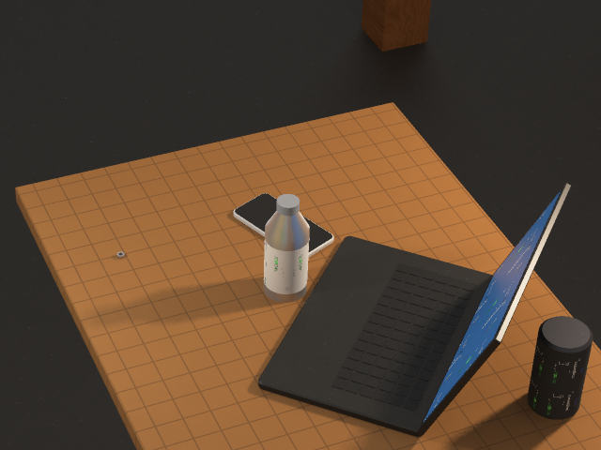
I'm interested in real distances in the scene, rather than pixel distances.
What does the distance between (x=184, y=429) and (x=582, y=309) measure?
181.1 cm

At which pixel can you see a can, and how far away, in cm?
[560,367], 196.2 cm

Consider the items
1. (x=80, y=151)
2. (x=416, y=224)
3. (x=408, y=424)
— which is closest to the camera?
(x=408, y=424)

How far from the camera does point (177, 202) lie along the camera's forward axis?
7.683 feet

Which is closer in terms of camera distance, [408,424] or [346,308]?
[408,424]

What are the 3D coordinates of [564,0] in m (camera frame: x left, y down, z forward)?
(-0.764, -0.650, 4.679)

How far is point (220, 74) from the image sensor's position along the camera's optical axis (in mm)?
4318

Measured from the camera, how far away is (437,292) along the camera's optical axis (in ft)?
7.175

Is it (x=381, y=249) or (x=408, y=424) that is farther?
(x=381, y=249)

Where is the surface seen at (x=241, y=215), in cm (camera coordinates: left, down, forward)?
(8.4, -1.4, 231.0)

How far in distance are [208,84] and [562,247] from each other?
1074 mm

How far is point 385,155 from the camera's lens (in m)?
2.448

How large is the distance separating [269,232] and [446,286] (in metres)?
0.261

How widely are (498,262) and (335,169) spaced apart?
0.999ft

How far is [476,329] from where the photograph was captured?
6.681 feet

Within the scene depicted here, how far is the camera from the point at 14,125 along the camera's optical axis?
410.6 cm

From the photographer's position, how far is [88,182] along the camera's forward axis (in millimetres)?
2371

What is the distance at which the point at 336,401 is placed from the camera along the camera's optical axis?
2.018 m
